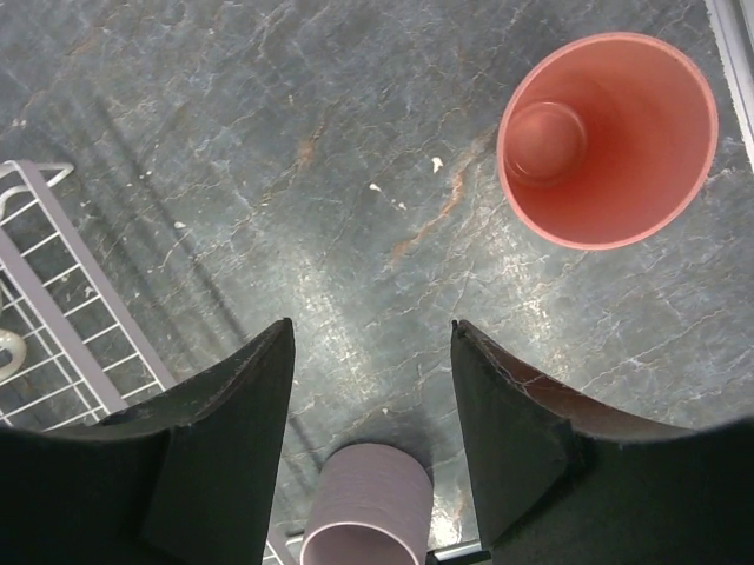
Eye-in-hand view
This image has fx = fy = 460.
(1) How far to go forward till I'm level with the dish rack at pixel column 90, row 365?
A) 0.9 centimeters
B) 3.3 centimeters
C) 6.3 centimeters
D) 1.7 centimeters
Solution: C) 6.3 centimeters
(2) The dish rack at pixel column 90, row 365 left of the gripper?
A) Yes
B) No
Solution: A) Yes
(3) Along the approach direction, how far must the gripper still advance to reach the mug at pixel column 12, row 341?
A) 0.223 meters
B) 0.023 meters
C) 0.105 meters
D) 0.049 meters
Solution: C) 0.105 meters
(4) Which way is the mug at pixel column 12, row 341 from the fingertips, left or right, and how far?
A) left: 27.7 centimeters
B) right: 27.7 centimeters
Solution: A) left: 27.7 centimeters
